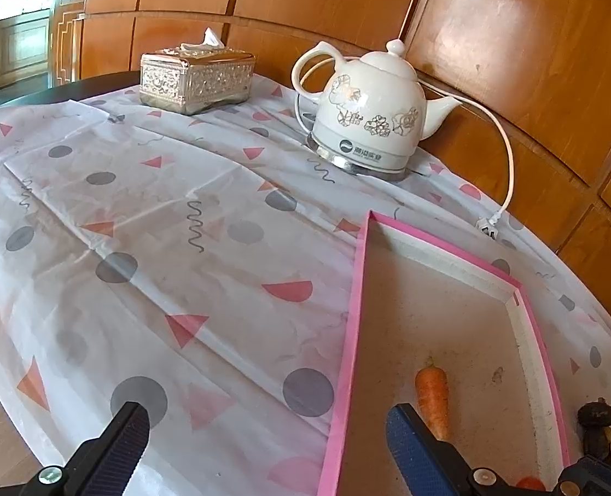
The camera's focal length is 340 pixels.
### 0.5 meters: is the point at (x=55, y=220) farther than that from the camera? True or false?
false

### 0.3 meters: is the point at (x=358, y=51) farther than that from the camera? True or false?
true

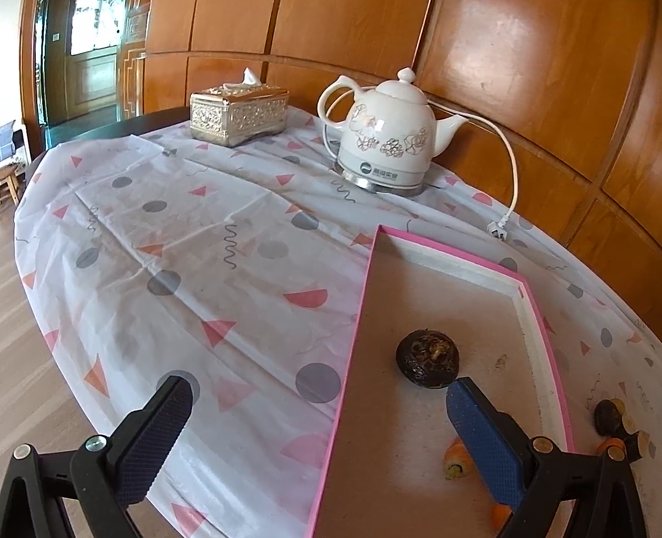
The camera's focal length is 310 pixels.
### 0.41 meters: is the point at (x=231, y=370) farther than that from the camera? True or false?
false

### 0.13 meters: is the point at (x=397, y=313) farther than that from the camera? True or false?
true

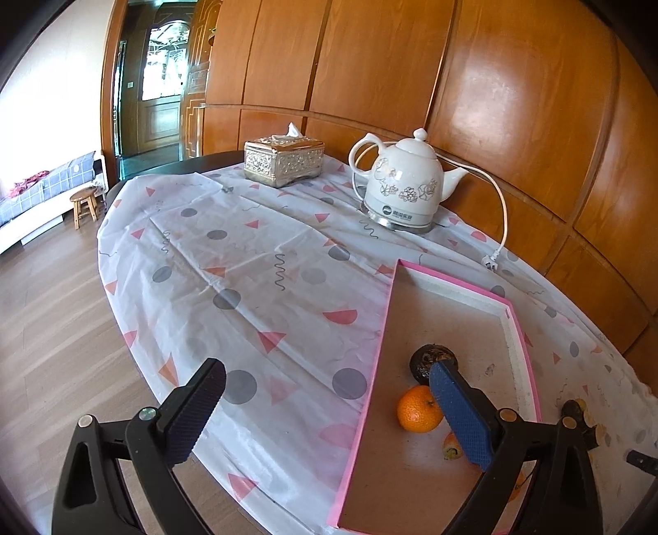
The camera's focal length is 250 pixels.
### 0.8 meters: is the point at (x=319, y=238) farther than that from the camera? True or false?
false

### 0.065 meters: is the point at (x=348, y=452) farther than that from the camera? True or false?
true

